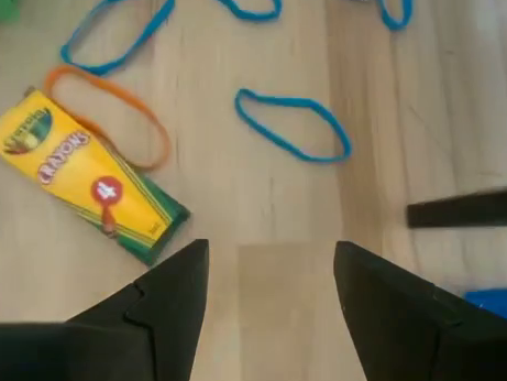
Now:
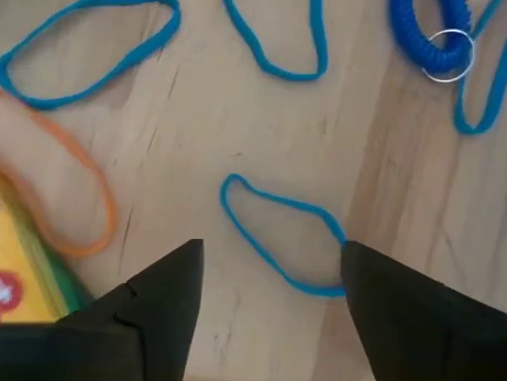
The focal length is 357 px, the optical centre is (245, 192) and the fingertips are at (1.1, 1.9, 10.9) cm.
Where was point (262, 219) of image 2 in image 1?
[270, 117]
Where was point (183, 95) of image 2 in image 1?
[190, 46]
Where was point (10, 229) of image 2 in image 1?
[101, 148]
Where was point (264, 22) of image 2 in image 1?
out of view
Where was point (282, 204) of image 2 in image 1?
[281, 105]
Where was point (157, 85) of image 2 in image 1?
[171, 43]
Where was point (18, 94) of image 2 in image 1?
[80, 66]
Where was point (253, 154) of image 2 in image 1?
[250, 74]
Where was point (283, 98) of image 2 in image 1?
[258, 33]
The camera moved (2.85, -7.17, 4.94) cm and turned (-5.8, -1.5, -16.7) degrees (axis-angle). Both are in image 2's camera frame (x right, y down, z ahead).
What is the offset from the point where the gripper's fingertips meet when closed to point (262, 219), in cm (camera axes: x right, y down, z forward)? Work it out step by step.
In image 1: (270, 117)
Lens distortion: small
Without the rotation = (270, 117) rotated by (5.8, 1.5, 16.7) degrees = (306, 91)
Disparity in y = 91 - 219 = -128 px
Pixels from centre = 91 - 192 = -101 px
Depth = (focal length * move down - pixels from centre * move ahead) / disparity = (357 * (-7.17) - (-101) * 4.94) / (-128) = (-2559.69 - (-498.94)) / (-128) = -2060.75 / (-128) = 16.1 cm
Right of the camera = (x - centre x) * depth / focal length = (262 - 245) * 16.1 / 357 = 0.8 cm
Down from the camera = (y - centre y) * depth / focal length = (219 - 192) * 16.1 / 357 = 1.2 cm
From the fingertips = (right, down, depth) - fingertips = (0.8, 1.2, 16.1) - (1.1, 1.9, 10.9) = (-0.3, -0.7, 5.2) cm
Between the fingers? no
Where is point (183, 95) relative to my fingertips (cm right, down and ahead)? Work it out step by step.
In image 1: (190, 46)
Lens distortion: small
Without the rotation = (190, 46) rotated by (5.8, 1.5, 16.7) degrees = (249, -6)
Disparity in y = -6 - 95 = -101 px
Pixels from centre = -6 - 192 = -198 px
Depth = (focal length * move down - pixels from centre * move ahead) / disparity = (357 * (-7.17) - (-198) * 4.94) / (-101) = (-2559.69 - (-978.12)) / (-101) = -1581.57 / (-101) = 15.7 cm
Right of the camera = (x - centre x) * depth / focal length = (183 - 245) * 15.7 / 357 = -2.7 cm
Down from the camera = (y - centre y) * depth / focal length = (95 - 192) * 15.7 / 357 = -4.3 cm
From the fingertips = (right, down, depth) - fingertips = (-2.7, -4.3, 15.7) - (1.1, 1.9, 10.9) = (-3.8, -6.2, 4.8) cm
Between the fingers? no
